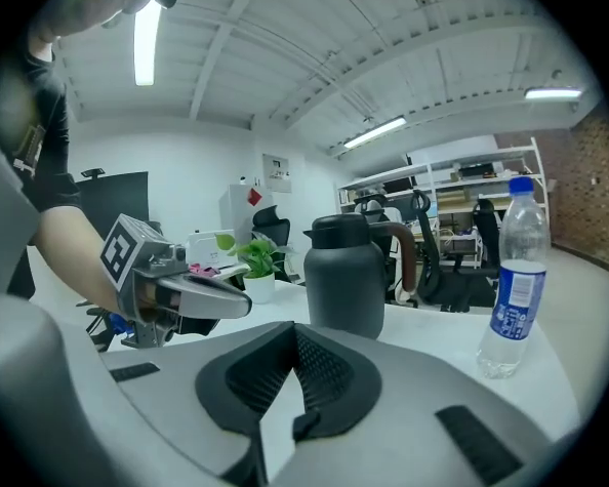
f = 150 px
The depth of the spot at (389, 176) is 294 cm.
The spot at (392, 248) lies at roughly 123 cm from the camera.
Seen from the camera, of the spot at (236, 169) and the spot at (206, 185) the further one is the spot at (236, 169).
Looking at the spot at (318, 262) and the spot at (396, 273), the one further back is the spot at (396, 273).
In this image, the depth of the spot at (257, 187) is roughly 165 cm.
